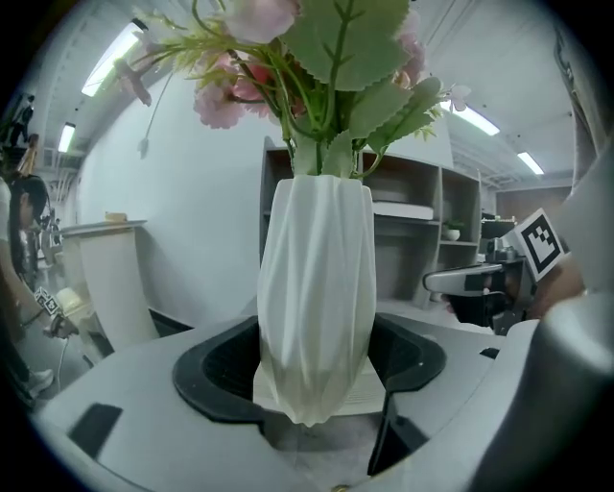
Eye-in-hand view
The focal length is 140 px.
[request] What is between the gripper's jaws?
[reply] A white vase with flowers
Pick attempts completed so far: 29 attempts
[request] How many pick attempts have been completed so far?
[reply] So far, 29 pick attempts have been completed.
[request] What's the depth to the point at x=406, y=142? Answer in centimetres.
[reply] 50.9 centimeters
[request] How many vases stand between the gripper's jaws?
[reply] One
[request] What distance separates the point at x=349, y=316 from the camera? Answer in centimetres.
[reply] 8.3 centimeters
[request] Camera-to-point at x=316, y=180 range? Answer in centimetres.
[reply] 8.7 centimeters
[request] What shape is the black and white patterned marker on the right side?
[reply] Square
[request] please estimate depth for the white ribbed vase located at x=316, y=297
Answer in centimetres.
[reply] 8.2 centimeters
